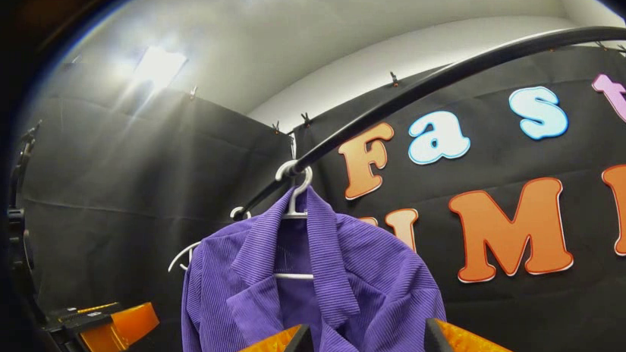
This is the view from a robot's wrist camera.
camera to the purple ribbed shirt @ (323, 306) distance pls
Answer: From where the picture was taken, the purple ribbed shirt @ (323, 306) is about 250 millimeters away.
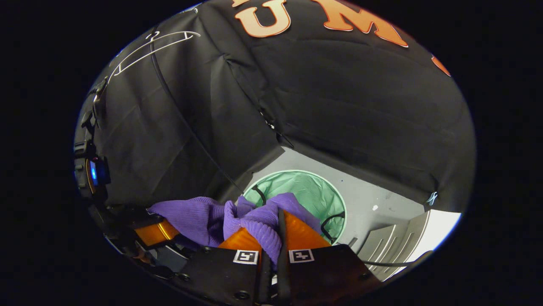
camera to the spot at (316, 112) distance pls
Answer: From where the picture was taken, the spot at (316, 112) is about 778 millimeters away.
